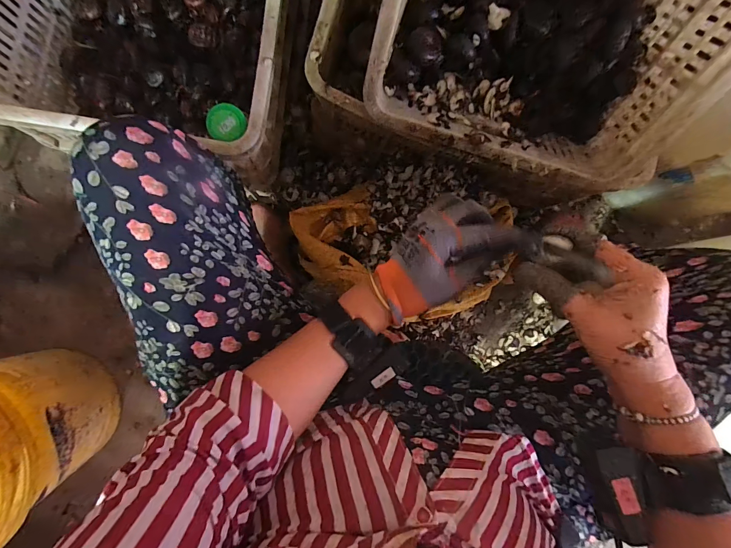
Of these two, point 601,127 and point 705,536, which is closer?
point 705,536

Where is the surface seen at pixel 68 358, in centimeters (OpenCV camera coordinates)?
(-55.7, 15.8, 62.5)

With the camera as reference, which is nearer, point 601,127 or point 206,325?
point 206,325

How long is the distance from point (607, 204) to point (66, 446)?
1.154 meters

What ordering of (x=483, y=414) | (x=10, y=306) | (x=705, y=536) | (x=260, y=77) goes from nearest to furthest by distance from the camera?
(x=705, y=536) < (x=483, y=414) < (x=260, y=77) < (x=10, y=306)

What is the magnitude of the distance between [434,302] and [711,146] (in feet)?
1.936

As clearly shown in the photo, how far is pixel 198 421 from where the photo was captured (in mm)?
238

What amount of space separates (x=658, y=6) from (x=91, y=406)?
3.514 ft

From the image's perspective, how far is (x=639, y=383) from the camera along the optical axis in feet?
0.787

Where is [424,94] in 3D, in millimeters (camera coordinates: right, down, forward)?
(79, -242, 448)

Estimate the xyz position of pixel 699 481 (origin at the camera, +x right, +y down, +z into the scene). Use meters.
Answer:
(0.229, 0.143, 0.228)

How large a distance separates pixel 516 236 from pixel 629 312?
9.5cm

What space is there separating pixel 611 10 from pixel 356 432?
0.576m

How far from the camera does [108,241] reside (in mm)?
254

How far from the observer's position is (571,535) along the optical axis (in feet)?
0.989

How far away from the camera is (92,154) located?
0.243m

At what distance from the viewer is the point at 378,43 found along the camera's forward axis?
359 millimetres

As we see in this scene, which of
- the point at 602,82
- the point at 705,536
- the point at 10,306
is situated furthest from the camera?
the point at 10,306

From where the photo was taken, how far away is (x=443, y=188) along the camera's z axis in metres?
0.537

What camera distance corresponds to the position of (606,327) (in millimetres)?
244

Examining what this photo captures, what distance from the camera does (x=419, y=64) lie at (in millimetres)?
415

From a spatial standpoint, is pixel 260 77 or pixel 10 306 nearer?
pixel 260 77

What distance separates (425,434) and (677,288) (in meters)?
0.294
